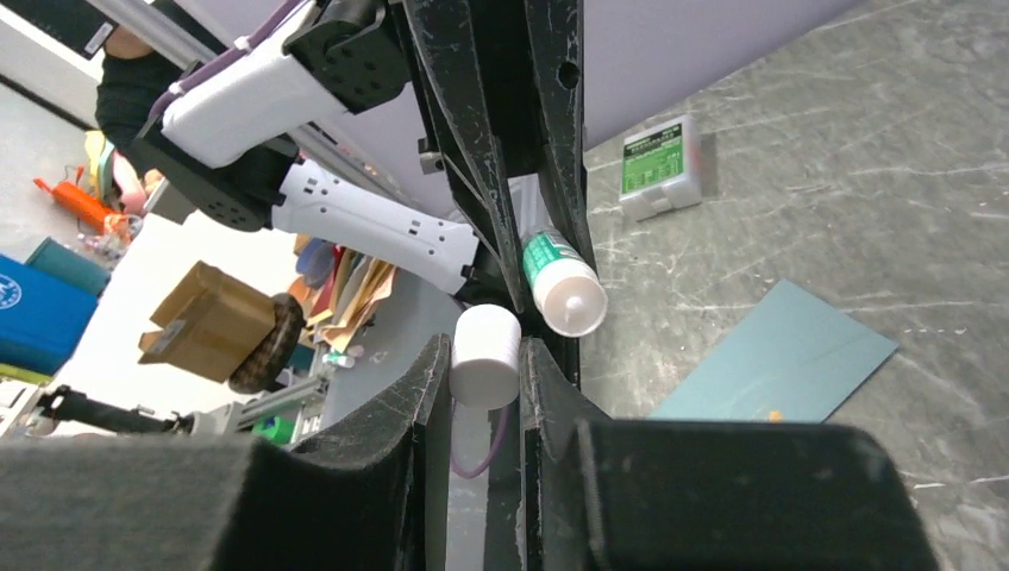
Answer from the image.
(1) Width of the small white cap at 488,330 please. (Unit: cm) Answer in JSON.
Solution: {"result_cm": 1.7}
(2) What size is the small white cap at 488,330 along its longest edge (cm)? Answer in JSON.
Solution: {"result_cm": 2.9}
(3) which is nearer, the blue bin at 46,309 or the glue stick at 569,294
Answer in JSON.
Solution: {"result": "glue stick"}
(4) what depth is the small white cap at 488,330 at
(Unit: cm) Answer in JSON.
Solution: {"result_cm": 13.8}
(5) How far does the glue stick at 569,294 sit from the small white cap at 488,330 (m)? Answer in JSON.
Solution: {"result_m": 0.024}
